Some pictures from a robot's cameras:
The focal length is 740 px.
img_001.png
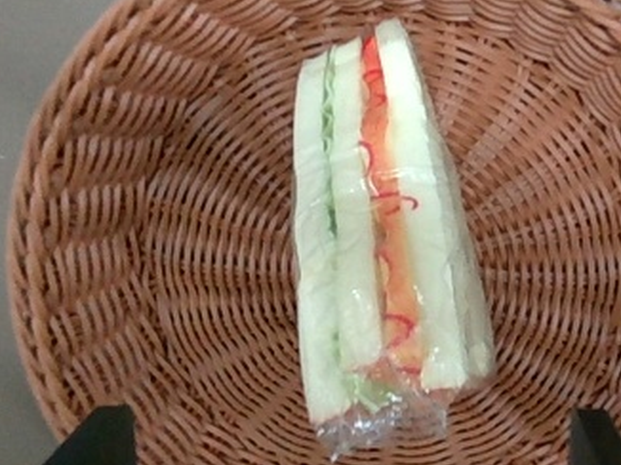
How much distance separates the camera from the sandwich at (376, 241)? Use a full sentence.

The camera is separated from the sandwich at (376, 241) by 22.9 centimeters.

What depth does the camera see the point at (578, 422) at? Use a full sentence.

By my estimate, the point at (578, 422) is 13.6 centimeters from the camera.

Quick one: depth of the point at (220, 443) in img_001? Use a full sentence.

The distance from the camera to the point at (220, 443) in img_001 is 35.4 centimeters.

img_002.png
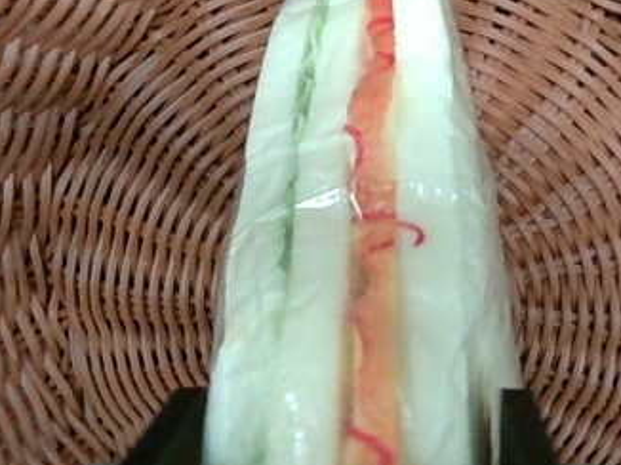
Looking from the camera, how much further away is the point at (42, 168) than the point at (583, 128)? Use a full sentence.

The depth gap between the point at (583, 128) and the farther point at (42, 168) is 3.2 centimeters.

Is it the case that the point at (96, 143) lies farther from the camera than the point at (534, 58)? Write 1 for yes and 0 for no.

1

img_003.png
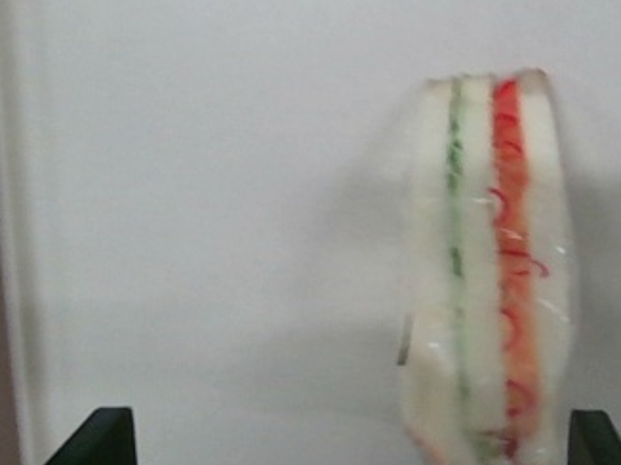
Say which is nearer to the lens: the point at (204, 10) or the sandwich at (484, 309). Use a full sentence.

Comparing how far the point at (204, 10) and the sandwich at (484, 309) are from the camera, the nearer is the sandwich at (484, 309).

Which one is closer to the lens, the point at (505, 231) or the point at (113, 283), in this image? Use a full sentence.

Between the point at (505, 231) and the point at (113, 283), the lens is nearest to the point at (505, 231).

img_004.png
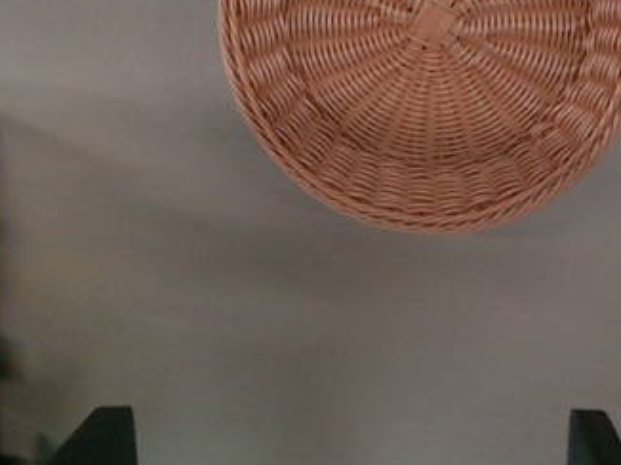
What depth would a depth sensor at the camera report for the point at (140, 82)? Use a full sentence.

Looking through the camera, the point at (140, 82) is about 59.9 centimeters away.

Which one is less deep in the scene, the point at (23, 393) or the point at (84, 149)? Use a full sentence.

Comparing how far the point at (23, 393) and the point at (84, 149) are from the camera, the nearer is the point at (84, 149).

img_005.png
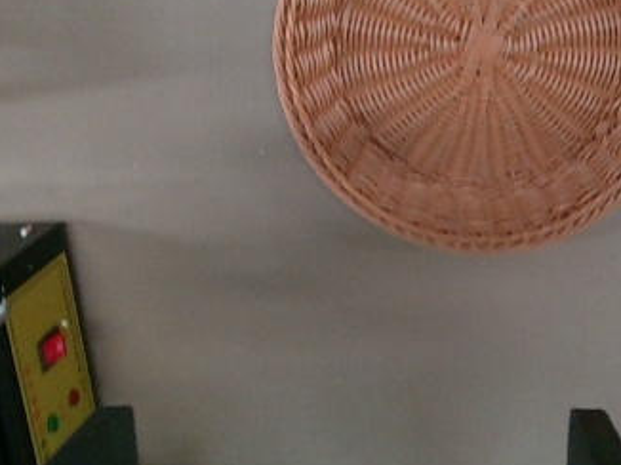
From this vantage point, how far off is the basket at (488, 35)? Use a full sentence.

The basket at (488, 35) is at a depth of 52.2 centimeters.

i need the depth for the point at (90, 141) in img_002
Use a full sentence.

The point at (90, 141) in img_002 is at a depth of 24.0 centimeters.

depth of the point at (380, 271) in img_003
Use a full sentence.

By my estimate, the point at (380, 271) in img_003 is 30.8 centimeters from the camera.

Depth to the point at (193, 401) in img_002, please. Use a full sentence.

The image puts the point at (193, 401) in img_002 at a depth of 15.6 centimeters.

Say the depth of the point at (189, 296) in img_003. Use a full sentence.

The point at (189, 296) in img_003 is at a depth of 33.0 centimeters.

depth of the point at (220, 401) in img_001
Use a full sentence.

The z-distance from the camera to the point at (220, 401) in img_001 is 35.4 centimeters.

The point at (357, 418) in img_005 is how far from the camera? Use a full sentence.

Along the camera's viewing axis, the point at (357, 418) in img_005 is 66.9 centimeters out.

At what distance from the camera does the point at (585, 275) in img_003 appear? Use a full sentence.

The scene depth at the point at (585, 275) in img_003 is 29.0 centimeters.

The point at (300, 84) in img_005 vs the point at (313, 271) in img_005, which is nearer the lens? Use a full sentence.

In the depth comparison of the point at (300, 84) in img_005 and the point at (313, 271) in img_005, the closer one is the point at (300, 84) in img_005.

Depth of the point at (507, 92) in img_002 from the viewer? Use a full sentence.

The image puts the point at (507, 92) in img_002 at a depth of 20.9 centimeters.

